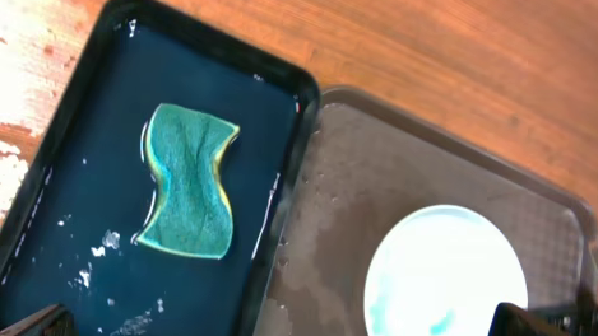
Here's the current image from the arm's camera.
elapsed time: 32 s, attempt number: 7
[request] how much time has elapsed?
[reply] 32 s
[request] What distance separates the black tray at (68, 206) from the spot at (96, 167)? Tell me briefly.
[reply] 0.036 m
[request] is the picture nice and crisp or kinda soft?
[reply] it's kinda soft and a bit blurry, especially toward the right side.
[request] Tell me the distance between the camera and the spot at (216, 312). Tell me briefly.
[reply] It's roughly 0.330 m from the lens.
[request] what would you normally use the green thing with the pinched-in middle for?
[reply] it looks like a sponge, so it's for scrubbing and washing dishes.
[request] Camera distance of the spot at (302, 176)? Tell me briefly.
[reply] Roughly 0.383 m from the viewpoint.
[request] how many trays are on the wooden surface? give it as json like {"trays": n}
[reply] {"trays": 2}
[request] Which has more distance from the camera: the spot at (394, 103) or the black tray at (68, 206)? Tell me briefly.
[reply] My answer is the spot at (394, 103).
